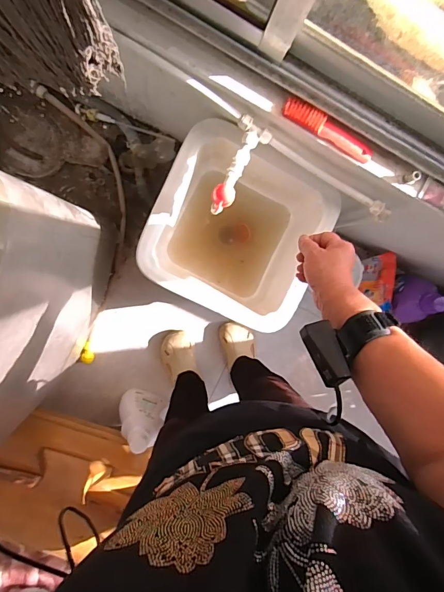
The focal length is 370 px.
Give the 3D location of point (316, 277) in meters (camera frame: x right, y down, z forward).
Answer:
(0.117, -0.023, 0.461)

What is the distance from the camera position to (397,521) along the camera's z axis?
0.661ft

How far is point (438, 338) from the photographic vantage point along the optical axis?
1.111 metres

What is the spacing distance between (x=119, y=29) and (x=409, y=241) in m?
1.027

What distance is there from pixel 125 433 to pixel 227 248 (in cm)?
57.9

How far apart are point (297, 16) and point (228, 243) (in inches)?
22.38

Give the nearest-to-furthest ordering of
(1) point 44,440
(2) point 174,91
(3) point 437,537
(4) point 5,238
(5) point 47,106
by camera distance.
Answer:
(3) point 437,537 → (4) point 5,238 → (2) point 174,91 → (1) point 44,440 → (5) point 47,106

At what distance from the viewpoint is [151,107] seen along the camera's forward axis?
965 millimetres

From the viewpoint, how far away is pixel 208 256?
1.040 meters

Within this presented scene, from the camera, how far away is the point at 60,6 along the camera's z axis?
0.384 metres

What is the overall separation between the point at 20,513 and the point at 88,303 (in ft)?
1.466

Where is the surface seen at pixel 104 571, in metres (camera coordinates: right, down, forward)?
(-0.064, 0.149, 0.202)

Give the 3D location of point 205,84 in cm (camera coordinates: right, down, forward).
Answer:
(-3.1, -38.7, 68.3)

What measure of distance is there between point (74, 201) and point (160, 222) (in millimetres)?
499

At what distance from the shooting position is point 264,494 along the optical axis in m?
0.247

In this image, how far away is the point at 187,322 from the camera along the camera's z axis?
1.215 meters

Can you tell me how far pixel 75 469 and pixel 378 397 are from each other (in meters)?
0.759

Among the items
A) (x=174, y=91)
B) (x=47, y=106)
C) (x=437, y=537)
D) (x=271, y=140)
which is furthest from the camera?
(x=47, y=106)

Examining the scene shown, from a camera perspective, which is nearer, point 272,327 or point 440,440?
point 440,440

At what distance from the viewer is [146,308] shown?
1.203m

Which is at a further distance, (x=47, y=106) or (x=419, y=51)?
(x=47, y=106)

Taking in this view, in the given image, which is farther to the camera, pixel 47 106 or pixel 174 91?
pixel 47 106

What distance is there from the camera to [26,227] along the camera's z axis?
442 mm
